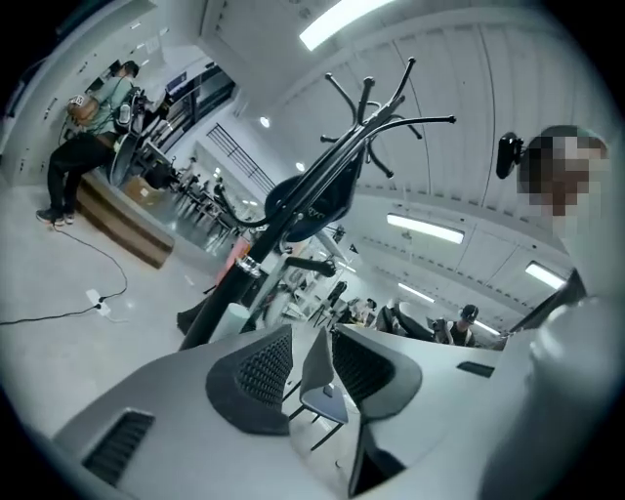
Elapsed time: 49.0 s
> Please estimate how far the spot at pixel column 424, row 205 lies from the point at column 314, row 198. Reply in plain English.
The segment joining the spot at pixel column 424, row 205 and the point at column 314, row 198 has a length of 2.15m.
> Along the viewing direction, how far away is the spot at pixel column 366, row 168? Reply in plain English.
Along the camera's viewing axis, the spot at pixel column 366, row 168 is 2.07m out.
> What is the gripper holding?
The gripper doesn't appear to be holding anything, as its jaws look open with a gap between them.
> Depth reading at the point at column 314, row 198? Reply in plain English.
The point at column 314, row 198 lies at roughly 0.26m from the camera.
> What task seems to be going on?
Unclear, perhaps moving near a coat stand
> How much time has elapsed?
49.0 s
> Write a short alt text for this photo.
A tilted fisheye view from a gripper shows a black coat stand in a large room with people working in the background.
